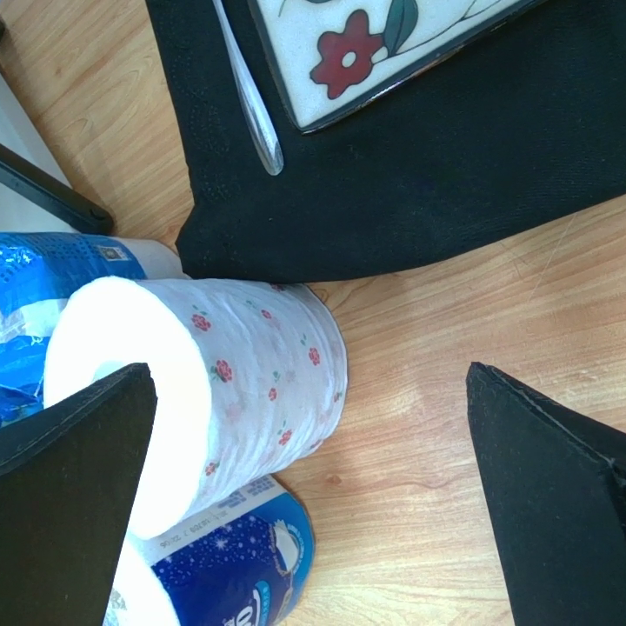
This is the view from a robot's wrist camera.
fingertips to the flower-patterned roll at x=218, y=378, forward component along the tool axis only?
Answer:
Approx. 1.5 inches.
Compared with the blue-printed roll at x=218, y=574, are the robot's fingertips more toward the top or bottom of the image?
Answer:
Top.
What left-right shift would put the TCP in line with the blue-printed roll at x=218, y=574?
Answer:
Left 1.6 inches.
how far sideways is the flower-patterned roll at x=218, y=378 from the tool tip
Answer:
Left 1.4 inches.
